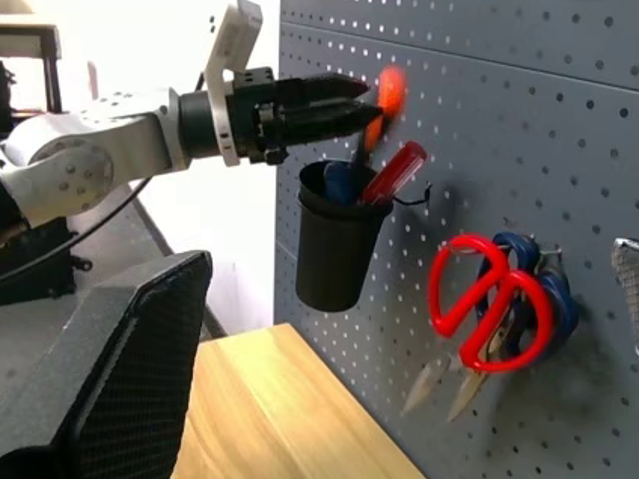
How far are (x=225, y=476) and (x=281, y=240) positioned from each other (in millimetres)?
360

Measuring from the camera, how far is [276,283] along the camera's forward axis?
34.55 inches

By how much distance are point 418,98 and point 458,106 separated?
0.178 ft

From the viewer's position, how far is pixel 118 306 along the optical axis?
7.6cm

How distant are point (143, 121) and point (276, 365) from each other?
40.3 cm

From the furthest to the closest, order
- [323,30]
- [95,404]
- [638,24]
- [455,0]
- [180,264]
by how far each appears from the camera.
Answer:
[323,30] → [455,0] → [638,24] → [180,264] → [95,404]

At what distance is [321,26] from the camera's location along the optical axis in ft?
2.120

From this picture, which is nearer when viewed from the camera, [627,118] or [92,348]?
[92,348]

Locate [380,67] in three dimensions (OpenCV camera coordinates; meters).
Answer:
(0.058, -0.163, 0.554)

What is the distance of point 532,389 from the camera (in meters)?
0.442

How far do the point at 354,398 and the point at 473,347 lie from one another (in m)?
0.323

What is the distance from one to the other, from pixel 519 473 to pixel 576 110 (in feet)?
0.987

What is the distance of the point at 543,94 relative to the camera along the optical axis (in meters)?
0.383

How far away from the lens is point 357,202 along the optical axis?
0.482m

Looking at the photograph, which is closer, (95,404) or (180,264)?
(95,404)

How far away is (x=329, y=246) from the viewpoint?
0.495 metres

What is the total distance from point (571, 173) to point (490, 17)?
0.433ft

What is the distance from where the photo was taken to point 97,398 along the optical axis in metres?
0.065

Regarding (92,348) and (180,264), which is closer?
(92,348)

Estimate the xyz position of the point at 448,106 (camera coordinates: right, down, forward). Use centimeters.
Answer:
(10.4, -10.8, 47.2)

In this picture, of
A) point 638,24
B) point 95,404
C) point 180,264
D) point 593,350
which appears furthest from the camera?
point 593,350

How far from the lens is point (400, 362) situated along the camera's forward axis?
0.626m

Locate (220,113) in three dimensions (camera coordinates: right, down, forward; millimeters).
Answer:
(-68, -87, 415)
